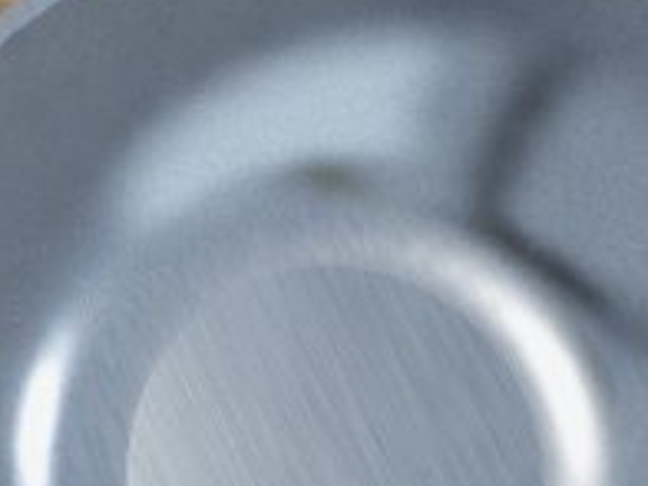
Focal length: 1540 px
Q1. Guess how far the bowl at column 345, row 395 is from the lens. Reply in plain English.
A1. The photo places the bowl at column 345, row 395 at a depth of 9.0 in.

Q2. Estimate the distance from the camera to the spot at column 47, row 362. Reply in plain English.
A2. Looking through the camera, the spot at column 47, row 362 is about 8.4 in away.

Q3. Distance of the spot at column 183, row 120 from the lens? Reply in plain English.
A3. In camera coordinates, the spot at column 183, row 120 has a depth of 8.7 in.

Q4. Give me the direct distance from the bowl at column 345, row 395 to the spot at column 629, row 362. Reply in plain English.
A4. The bowl at column 345, row 395 and the spot at column 629, row 362 sit about 1.7 in from each other.

Q5. How much distance separates the camera from the spot at column 209, row 411? Reply in plain English.
A5. The photo places the spot at column 209, row 411 at a depth of 8.8 in.

Q6. Along the viewing direction, how far away is the spot at column 633, row 64? Reply in plain English.
A6. From the viewpoint of this photo, the spot at column 633, row 64 is 8.7 in away.

Q7. distance camera the spot at column 619, row 285
Reply in plain English.
A7. The spot at column 619, row 285 lies at roughly 9.2 in from the camera.

Q8. How much distance lies between the spot at column 47, row 362 and the spot at column 633, row 64, point to point? Reply in plain English.
A8. In the real scene, the spot at column 47, row 362 and the spot at column 633, row 64 are separated by 3.7 in, point to point.

